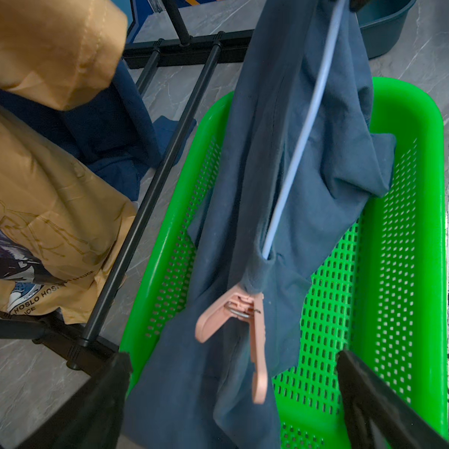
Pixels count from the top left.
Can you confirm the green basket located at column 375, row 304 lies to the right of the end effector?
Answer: yes
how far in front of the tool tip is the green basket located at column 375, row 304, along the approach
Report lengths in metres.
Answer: 0.138
